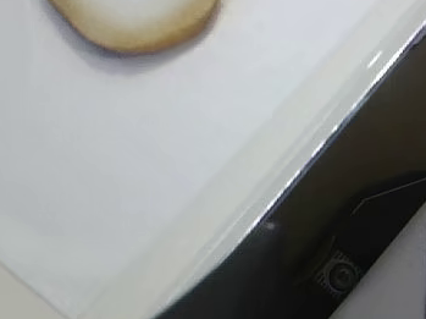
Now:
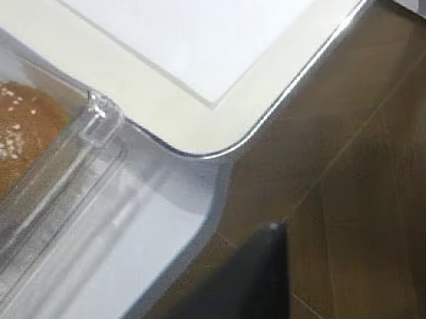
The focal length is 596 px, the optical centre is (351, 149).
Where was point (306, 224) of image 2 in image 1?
hidden
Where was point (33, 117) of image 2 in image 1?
out of view
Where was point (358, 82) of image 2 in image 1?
hidden
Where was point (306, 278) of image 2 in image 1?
hidden
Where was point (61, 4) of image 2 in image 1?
out of view
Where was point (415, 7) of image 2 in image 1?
out of view
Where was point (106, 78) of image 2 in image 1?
out of view
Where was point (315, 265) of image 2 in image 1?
hidden
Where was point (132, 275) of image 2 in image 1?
out of view
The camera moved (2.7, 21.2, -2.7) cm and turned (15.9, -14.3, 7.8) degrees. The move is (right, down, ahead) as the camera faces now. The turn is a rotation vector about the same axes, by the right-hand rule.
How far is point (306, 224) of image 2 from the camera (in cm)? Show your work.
Match in image 1: hidden, so can't triangulate
Estimated depth ~ 118.8 cm
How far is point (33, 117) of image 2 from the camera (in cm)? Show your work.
Match in image 1: out of view, so can't triangulate
Estimated depth ~ 28.2 cm
